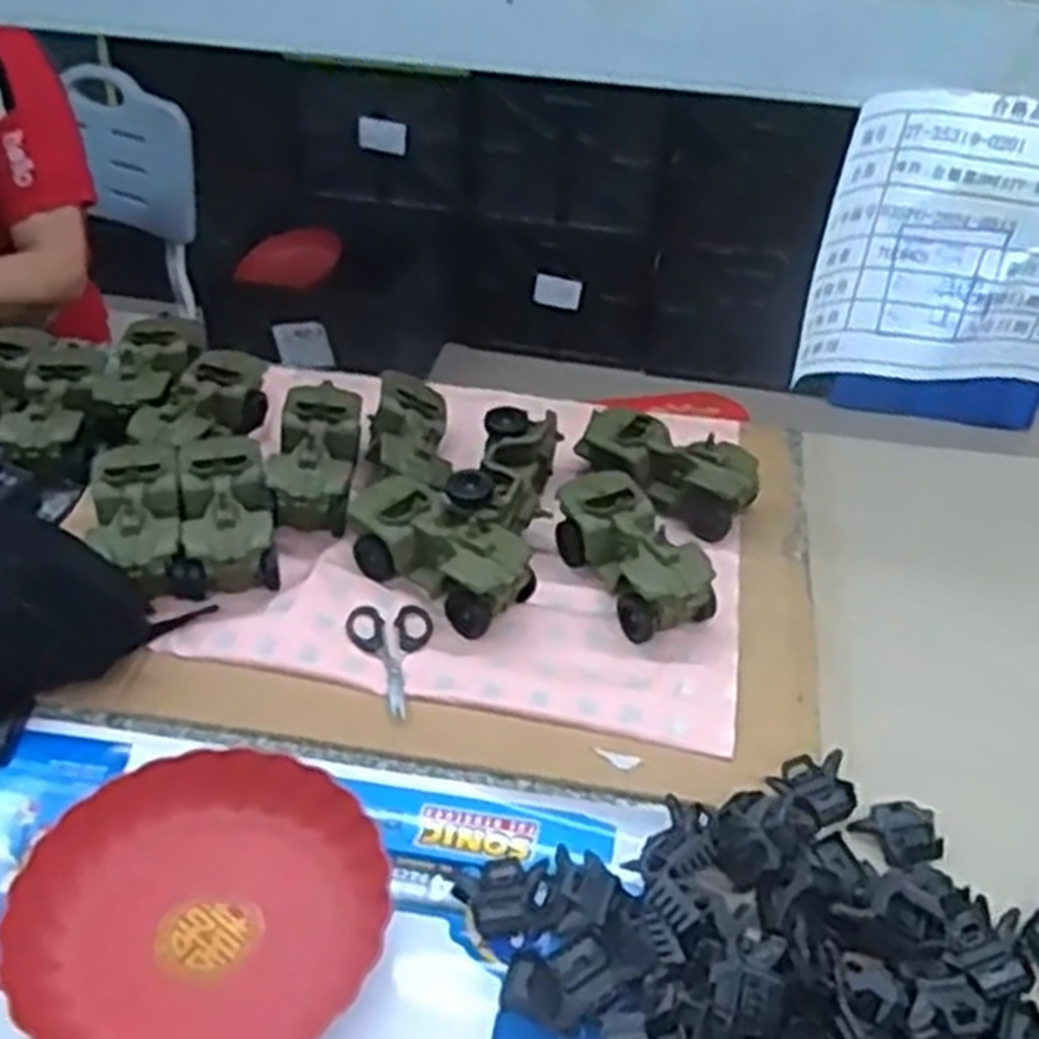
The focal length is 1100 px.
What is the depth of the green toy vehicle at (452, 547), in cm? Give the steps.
Edges: (356, 493), (526, 600)
Actual size parallel to the image plane ≈ 18.6 cm
Size in pixels = √((526 − 356)² + (600 − 493)²) = 201 px
Distance from the camera = focal length × actual size ÷ size in pixels = 1100 × 18.6 ÷ 201 = 101.8 cm
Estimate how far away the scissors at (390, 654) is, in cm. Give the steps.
Edges: (403, 605), (403, 721)
Actual size parallel to the image plane ≈ 10.0 cm
Size in pixels = 721 − 605 = 116 px
Distance from the camera = focal length × actual size ÷ size in pixels = 1100 × 10.0 ÷ 116 = 94.8 cm
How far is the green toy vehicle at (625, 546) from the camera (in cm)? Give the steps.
Edges: (576, 475), (699, 623)
Actual size parallel to the image plane ≈ 17.7 cm
Size in pixels = √((699 − 576)² + (623 − 475)²) = 192 px
Distance from the camera = focal length × actual size ÷ size in pixels = 1100 × 17.7 ÷ 192 = 101.4 cm
